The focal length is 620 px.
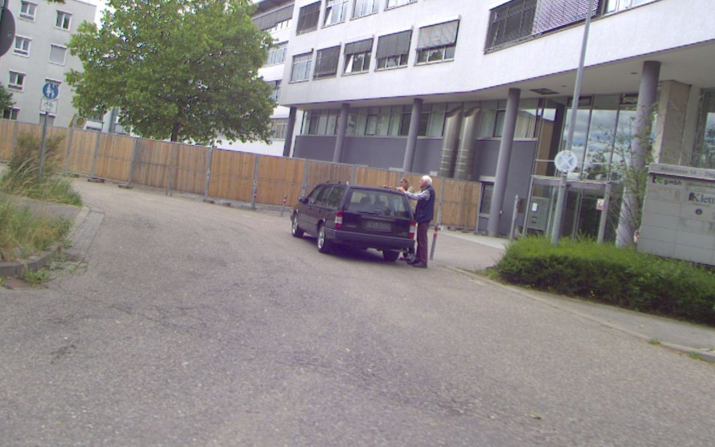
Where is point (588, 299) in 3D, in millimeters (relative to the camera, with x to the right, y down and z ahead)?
(4140, 1297, 11718)

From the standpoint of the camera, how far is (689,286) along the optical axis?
10.7 meters

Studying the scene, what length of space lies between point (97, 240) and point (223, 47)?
27.8m

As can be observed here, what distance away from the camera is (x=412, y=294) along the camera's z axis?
9.32 meters

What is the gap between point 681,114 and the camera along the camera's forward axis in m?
22.5

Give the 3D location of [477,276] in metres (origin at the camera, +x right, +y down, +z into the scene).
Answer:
(2.36, 0.99, 12.74)

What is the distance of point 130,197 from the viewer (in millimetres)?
22042

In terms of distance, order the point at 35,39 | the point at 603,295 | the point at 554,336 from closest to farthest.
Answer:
the point at 554,336 < the point at 603,295 < the point at 35,39

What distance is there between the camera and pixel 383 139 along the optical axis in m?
38.1

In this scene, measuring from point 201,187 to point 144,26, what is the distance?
62.2 ft

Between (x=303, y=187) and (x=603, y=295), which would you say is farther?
(x=303, y=187)

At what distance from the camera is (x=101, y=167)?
1062 inches

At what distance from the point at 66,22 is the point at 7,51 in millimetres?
51291

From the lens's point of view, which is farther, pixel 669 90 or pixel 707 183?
pixel 669 90

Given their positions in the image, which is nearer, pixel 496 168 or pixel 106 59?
pixel 496 168

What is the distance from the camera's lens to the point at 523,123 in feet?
97.3

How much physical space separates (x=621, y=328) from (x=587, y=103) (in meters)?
21.0

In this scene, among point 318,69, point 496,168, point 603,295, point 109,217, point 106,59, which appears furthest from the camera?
point 318,69

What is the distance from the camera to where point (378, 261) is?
13168 mm

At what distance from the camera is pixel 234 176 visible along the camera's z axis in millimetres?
25137

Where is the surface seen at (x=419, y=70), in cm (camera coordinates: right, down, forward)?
(326, -783, 3304)

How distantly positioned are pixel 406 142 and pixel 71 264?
2947 centimetres

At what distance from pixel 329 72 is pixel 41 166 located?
92.7 feet
